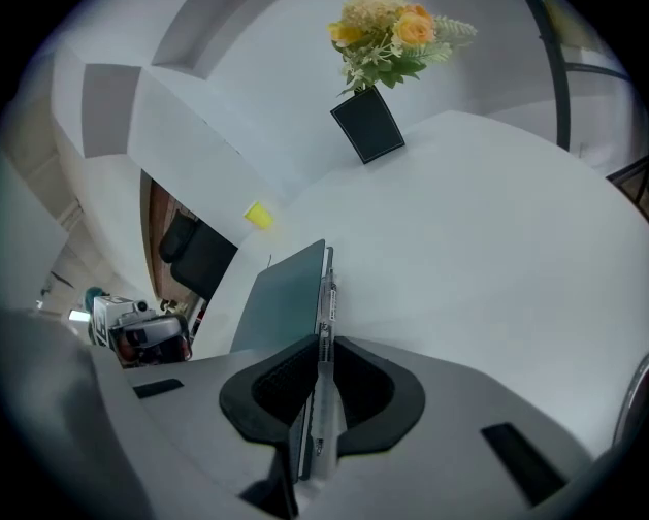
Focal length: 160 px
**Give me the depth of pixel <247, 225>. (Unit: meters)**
Around 0.59 m.

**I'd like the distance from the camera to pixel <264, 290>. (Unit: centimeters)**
Around 20 cm.

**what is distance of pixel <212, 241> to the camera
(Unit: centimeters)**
Around 76 cm.

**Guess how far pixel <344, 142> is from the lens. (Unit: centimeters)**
Around 43 cm.

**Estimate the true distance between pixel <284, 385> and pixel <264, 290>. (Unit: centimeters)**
Around 15 cm.

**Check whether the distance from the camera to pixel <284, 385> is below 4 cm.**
No.

